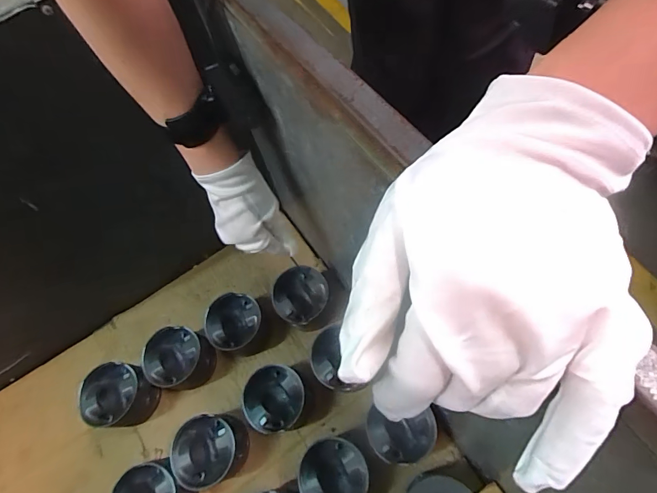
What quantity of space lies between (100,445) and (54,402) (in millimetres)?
111

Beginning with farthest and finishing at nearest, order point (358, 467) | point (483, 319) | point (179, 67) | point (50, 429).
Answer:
point (50, 429)
point (358, 467)
point (179, 67)
point (483, 319)

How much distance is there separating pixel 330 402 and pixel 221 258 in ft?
1.048

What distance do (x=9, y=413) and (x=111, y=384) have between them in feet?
0.620

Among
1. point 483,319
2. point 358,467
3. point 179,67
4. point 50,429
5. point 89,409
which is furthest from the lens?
point 50,429

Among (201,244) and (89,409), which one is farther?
(201,244)

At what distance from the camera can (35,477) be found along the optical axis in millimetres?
585

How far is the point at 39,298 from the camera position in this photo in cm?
62.6

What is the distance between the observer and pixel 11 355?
2.003 feet

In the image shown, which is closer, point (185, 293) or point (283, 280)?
point (283, 280)

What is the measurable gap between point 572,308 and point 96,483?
2.282ft

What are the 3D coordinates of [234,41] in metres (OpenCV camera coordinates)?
(-0.086, -0.188, 0.347)

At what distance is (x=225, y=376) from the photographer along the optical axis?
2.069 ft

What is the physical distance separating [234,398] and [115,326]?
0.250m

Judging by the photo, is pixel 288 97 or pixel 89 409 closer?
pixel 288 97

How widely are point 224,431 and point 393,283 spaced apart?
0.478 meters

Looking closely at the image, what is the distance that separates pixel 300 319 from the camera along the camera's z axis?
1.970 ft

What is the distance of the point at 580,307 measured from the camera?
0.132 meters

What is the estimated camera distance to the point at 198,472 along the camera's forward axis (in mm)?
535

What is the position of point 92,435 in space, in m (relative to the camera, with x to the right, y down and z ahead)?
(-0.365, 0.290, 0.610)

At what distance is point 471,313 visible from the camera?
137 millimetres

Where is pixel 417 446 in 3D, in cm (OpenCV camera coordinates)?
(11.7, 26.2, 52.1)

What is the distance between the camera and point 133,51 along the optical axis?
30.1cm
